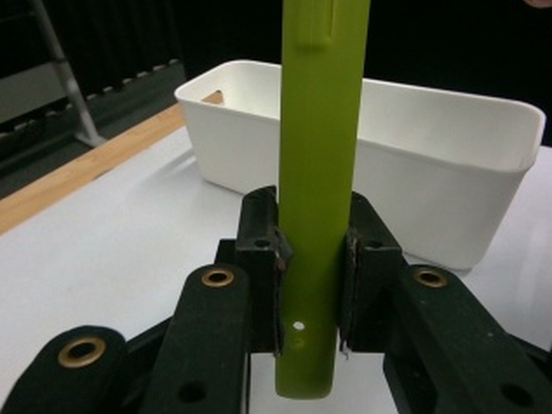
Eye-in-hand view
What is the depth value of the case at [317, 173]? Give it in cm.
About 8.0 cm
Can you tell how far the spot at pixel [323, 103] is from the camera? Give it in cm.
About 7.4 cm
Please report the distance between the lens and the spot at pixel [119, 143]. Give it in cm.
About 50.8 cm
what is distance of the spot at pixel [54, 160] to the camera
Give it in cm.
About 171.7 cm
